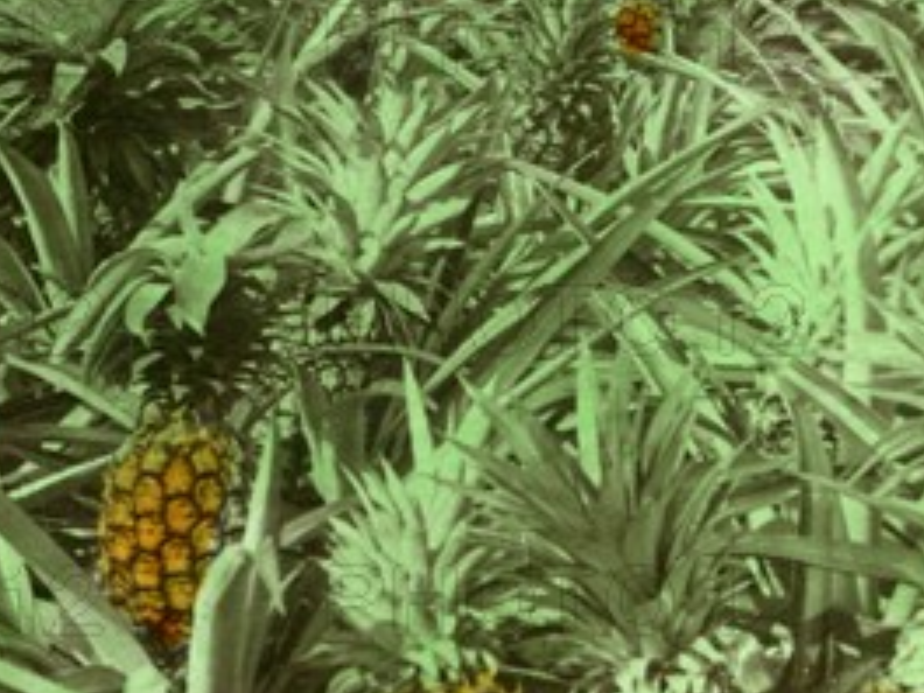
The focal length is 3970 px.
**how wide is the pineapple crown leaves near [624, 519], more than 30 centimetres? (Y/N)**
N

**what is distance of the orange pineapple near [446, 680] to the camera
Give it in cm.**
241.4 centimetres

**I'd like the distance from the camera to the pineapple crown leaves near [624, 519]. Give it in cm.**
241.9 centimetres

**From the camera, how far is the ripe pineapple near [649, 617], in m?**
2.419 metres

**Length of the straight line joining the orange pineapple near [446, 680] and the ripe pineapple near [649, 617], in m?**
0.129 metres

